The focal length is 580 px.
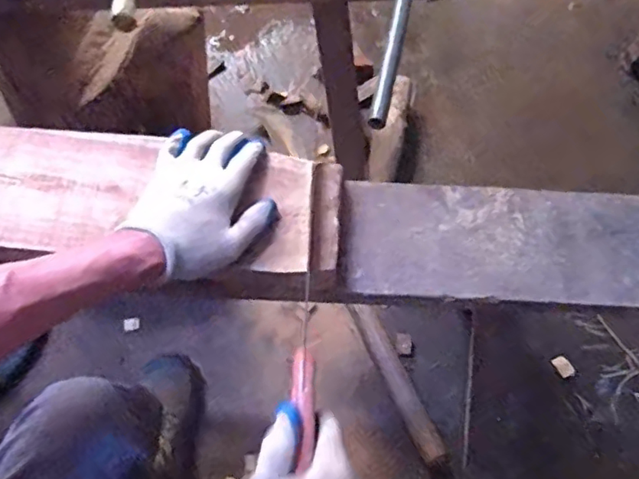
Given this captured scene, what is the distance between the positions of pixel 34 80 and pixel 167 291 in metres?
0.417

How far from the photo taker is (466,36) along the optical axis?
5.053 feet

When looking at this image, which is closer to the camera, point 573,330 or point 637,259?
point 637,259

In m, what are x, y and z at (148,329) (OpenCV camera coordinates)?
(-0.302, 0.159, 1.031)

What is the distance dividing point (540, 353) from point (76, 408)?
0.791 metres

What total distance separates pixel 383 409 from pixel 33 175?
25.90 inches

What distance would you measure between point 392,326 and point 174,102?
541 millimetres

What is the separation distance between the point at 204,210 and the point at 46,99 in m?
0.635

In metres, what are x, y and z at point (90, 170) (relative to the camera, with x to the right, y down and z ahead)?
(-0.229, -0.069, 0.585)

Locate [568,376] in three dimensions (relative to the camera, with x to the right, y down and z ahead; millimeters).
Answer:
(420, 232, 981)

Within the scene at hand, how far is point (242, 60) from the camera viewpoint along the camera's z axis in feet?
4.461

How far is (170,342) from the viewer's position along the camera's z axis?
1023 millimetres

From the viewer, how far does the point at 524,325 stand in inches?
40.19

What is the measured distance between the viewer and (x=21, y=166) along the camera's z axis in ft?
1.907

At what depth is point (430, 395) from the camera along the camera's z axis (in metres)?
0.967

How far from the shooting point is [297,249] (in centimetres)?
53.6

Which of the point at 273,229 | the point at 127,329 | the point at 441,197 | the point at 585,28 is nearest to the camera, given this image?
the point at 273,229

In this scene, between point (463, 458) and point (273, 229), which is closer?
point (273, 229)

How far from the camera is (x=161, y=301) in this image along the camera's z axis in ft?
3.444

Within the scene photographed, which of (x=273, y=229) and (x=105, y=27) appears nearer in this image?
(x=273, y=229)

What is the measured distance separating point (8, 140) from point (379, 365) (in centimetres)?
66.4

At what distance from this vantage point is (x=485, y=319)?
1033mm

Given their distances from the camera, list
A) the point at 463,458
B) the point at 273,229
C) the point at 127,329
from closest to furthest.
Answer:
1. the point at 273,229
2. the point at 463,458
3. the point at 127,329
